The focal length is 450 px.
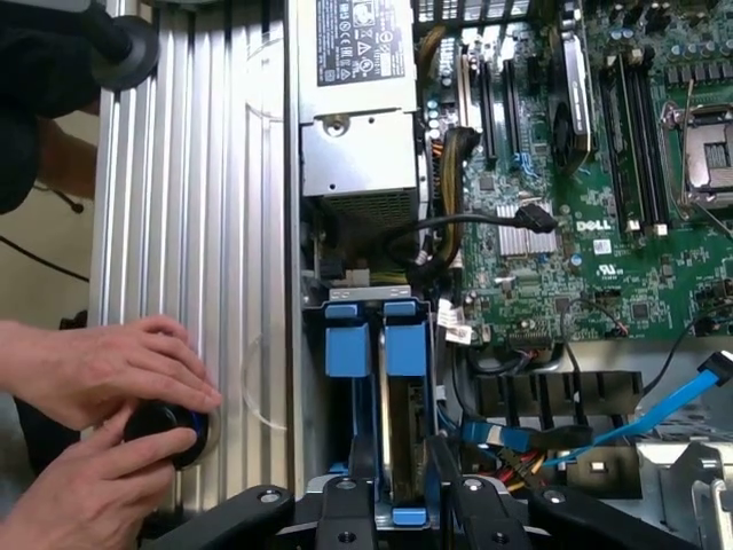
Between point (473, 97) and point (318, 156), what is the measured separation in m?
0.208

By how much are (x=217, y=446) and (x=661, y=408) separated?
0.348m

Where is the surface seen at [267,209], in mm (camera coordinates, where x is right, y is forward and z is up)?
(-95, 437, 69)

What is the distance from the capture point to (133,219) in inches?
17.83

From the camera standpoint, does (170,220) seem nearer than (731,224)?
No

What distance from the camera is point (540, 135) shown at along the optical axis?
1.266 ft

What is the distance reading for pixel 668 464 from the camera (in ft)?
0.863

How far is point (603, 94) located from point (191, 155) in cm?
38.6

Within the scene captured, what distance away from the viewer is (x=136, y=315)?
0.436m

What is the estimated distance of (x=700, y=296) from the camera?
1.143 feet

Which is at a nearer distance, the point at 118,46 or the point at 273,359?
the point at 273,359

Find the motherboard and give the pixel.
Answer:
[597,206]

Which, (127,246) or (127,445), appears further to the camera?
(127,246)

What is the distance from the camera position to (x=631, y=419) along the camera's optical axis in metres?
0.277

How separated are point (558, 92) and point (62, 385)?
1.458 feet

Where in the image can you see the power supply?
[355, 139]

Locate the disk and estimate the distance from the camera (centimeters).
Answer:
(399, 423), 23.9 centimeters

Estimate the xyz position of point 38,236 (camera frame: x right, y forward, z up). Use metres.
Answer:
(-1.086, 1.479, 0.145)

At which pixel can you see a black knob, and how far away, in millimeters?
(167,425), 356 millimeters

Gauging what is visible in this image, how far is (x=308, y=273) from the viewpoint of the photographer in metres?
0.255

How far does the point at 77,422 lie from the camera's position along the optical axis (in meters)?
0.360
